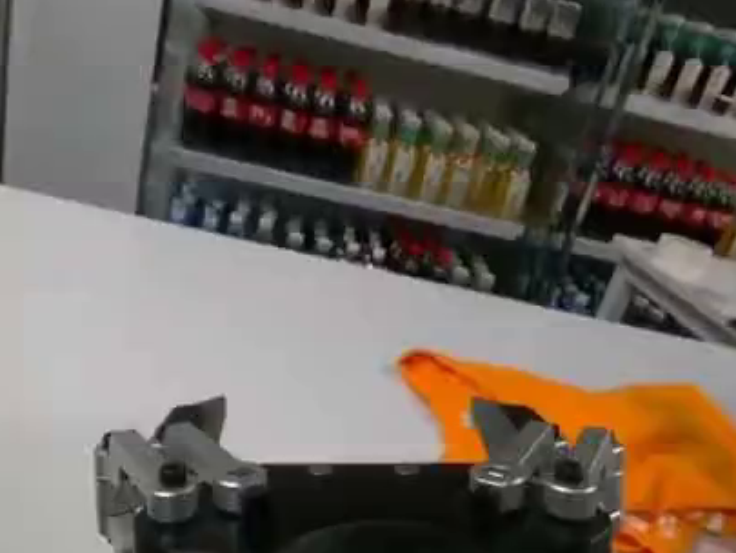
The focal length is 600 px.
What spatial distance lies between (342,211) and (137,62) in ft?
2.80

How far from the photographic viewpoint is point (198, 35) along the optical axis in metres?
1.48

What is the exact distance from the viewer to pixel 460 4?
54.41 inches

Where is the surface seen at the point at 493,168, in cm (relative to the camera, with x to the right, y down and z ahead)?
(30.3, -26.6, 149.6)

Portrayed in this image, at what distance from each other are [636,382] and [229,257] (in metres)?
0.47

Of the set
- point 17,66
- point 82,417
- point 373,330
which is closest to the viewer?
point 82,417

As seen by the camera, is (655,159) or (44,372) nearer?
(44,372)

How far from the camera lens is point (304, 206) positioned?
167.4 centimetres

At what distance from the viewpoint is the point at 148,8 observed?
180.0 cm

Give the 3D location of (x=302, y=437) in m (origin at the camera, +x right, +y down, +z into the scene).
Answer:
(-0.047, 0.112, 0.417)

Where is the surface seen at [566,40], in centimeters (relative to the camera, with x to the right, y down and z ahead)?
(46.6, -55.9, 145.0)

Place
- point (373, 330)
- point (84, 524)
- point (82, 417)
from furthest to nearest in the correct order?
point (373, 330) → point (82, 417) → point (84, 524)

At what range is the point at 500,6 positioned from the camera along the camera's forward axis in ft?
4.58

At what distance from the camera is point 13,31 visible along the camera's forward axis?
1.80 meters

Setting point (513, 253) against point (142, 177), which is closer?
point (142, 177)

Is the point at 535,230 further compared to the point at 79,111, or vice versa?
the point at 79,111

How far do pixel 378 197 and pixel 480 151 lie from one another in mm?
284

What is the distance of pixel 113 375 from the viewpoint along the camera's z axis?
0.42 metres

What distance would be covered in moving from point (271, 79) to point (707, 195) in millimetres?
1136

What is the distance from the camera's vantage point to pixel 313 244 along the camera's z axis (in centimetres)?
153.3

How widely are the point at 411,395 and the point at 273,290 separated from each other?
20.2 centimetres

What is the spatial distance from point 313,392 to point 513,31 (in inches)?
48.85

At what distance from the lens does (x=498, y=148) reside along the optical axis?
58.38 inches
